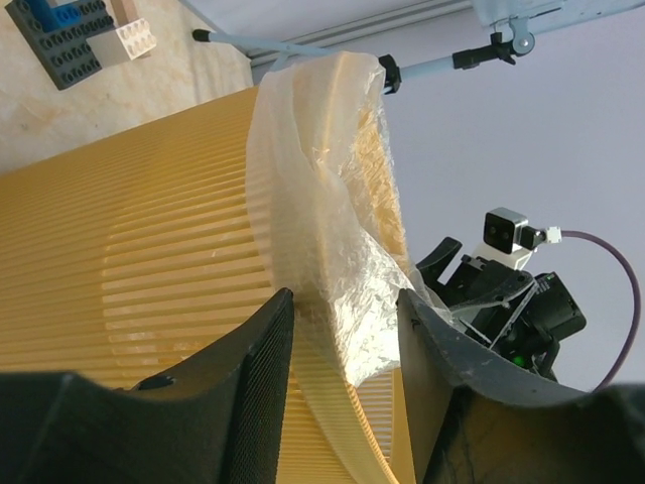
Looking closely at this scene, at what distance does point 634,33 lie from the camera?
761 millimetres

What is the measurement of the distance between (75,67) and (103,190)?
281 millimetres

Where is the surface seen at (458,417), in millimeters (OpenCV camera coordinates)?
(22, 28, 68)

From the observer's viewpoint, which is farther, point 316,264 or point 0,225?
point 0,225

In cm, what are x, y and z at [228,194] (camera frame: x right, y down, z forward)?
(-4.3, -2.2, 20.1)

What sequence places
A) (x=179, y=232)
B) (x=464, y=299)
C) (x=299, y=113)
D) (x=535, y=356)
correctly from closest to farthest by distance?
1. (x=299, y=113)
2. (x=179, y=232)
3. (x=464, y=299)
4. (x=535, y=356)

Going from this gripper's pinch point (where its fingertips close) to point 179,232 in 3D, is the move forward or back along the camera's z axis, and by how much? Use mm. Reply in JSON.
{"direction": "forward", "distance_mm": 60}

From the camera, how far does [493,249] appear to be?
48.3 centimetres

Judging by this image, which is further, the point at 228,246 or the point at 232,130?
the point at 232,130

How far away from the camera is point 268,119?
0.189m

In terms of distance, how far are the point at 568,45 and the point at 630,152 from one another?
0.765 ft

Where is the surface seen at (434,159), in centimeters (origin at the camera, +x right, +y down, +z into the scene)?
(23.4, -17.0, 89.2)

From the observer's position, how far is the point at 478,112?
0.860 m

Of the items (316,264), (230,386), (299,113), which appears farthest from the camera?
(299,113)

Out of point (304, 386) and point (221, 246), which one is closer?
point (304, 386)

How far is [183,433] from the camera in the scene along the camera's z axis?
4.9 centimetres

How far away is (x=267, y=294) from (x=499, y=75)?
33.19 inches

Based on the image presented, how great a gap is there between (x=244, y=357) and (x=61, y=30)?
48.8 cm

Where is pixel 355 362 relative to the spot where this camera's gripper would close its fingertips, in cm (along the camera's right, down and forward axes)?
(0.4, 2.4, 0.7)

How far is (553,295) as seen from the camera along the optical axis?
476 mm

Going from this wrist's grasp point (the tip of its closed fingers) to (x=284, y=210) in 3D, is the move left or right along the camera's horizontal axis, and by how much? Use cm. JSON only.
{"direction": "left", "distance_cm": 2.2}

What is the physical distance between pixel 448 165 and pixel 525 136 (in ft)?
0.513

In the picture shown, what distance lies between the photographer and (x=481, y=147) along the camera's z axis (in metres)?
0.862

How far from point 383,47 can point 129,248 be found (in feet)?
2.761

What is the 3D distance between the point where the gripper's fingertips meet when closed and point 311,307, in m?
0.012

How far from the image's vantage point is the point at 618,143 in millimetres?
781

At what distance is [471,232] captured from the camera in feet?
2.884
